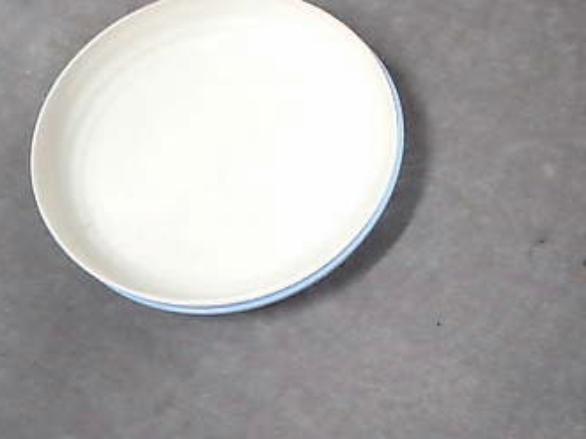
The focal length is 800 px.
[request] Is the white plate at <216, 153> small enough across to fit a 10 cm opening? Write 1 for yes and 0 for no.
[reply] 0
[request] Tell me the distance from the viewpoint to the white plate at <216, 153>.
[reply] 46.0 cm
